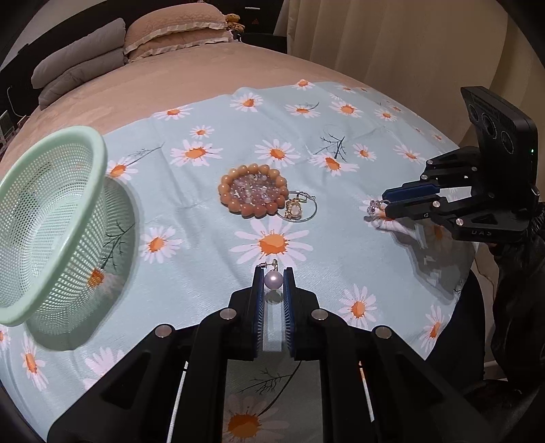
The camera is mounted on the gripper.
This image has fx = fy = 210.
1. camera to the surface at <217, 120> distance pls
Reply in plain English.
The surface at <217, 120> appears at a camera distance of 28.9 cm.
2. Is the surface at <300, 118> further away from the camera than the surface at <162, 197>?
yes
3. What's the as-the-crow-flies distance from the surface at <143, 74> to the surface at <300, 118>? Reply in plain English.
The real-world distance between the surface at <143, 74> and the surface at <300, 118> is approximately 62.2 cm.
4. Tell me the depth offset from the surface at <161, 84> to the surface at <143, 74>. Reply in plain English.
From the viewpoint, the surface at <143, 74> is farther than the surface at <161, 84> by approximately 9.0 cm.
